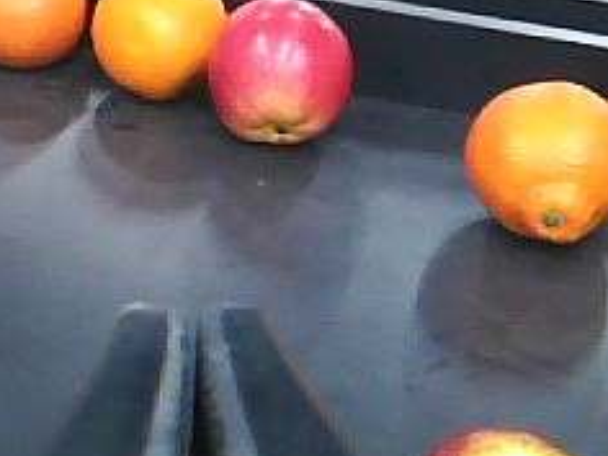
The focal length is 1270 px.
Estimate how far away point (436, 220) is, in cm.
77.2
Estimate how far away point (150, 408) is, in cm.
9.4
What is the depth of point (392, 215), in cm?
77.5
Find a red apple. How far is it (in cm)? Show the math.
Pixel: (279, 65)
Endpoints: (209, 69), (354, 69)
Apparent span = 354 − 209 = 145 px
Real span ≈ 9.4 cm
Depth = focal length × real span ÷ apparent span = 1270 × 9.4 ÷ 145 = 82.3 cm
